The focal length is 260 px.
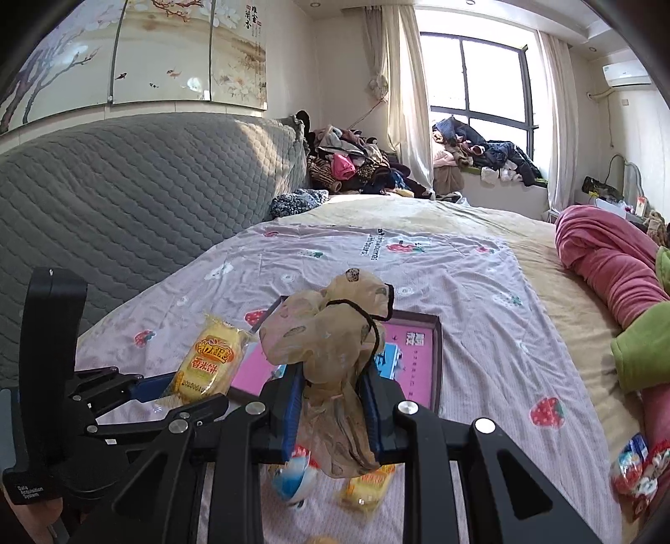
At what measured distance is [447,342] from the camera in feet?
1.298

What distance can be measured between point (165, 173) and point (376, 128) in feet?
7.048

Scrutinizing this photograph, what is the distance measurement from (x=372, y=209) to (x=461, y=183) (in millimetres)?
1657

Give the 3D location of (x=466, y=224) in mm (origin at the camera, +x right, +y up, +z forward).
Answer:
(600, 308, 1013)

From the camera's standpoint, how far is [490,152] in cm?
205.3

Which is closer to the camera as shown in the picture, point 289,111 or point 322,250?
point 322,250

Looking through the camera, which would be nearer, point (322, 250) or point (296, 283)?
point (296, 283)

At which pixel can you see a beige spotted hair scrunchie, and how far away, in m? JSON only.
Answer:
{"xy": [331, 330], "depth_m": 0.099}

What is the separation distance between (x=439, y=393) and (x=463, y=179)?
2.641 meters

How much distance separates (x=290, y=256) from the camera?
713mm

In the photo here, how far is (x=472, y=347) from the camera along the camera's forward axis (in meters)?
0.378

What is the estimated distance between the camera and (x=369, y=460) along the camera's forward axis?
94mm

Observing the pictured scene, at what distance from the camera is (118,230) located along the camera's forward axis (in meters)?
0.538

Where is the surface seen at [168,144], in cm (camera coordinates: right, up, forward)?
(-58.2, 52.9, 66.3)

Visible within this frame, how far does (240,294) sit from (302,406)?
50.6 centimetres

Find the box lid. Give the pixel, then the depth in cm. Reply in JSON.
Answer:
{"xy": [438, 360], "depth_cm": 34.6}

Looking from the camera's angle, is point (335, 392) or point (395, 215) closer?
point (335, 392)

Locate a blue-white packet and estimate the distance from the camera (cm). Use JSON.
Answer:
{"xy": [290, 480], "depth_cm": 18.7}

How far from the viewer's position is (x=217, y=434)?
0.066 meters

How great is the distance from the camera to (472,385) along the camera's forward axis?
314 millimetres
